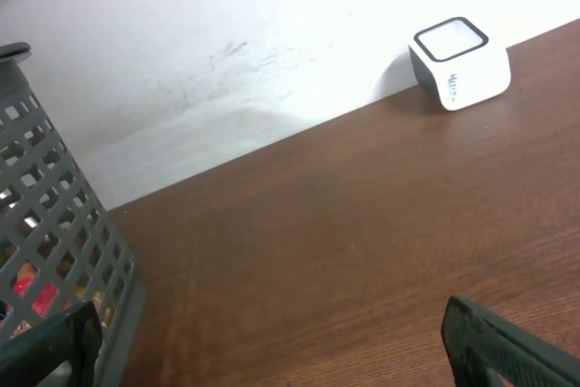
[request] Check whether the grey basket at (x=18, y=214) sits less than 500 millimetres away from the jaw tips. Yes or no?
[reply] yes
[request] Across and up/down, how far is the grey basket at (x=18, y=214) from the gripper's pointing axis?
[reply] 211 millimetres to the left, 68 millimetres down
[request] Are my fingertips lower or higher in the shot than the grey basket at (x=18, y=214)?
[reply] lower
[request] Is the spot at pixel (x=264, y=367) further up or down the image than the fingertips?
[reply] down
